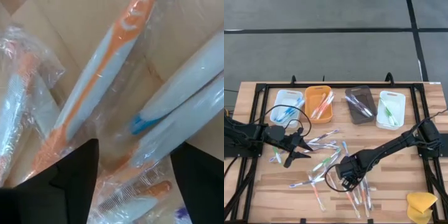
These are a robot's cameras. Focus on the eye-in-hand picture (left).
jaw alignment to the orange-handled toothbrush at (94,81):
Left 2 cm, up 4 cm.
